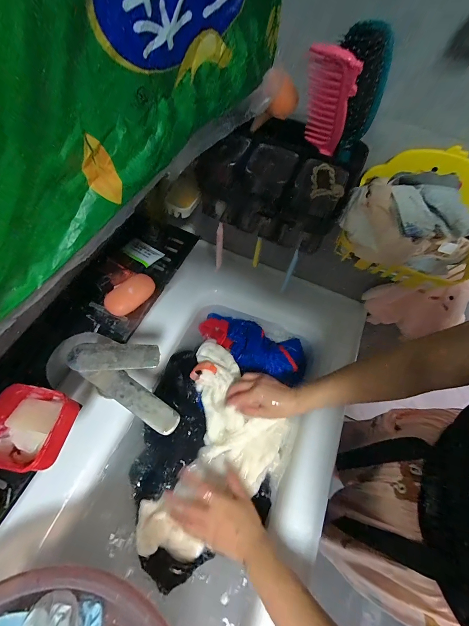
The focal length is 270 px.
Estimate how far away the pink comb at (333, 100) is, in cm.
32.0
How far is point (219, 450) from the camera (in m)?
0.483
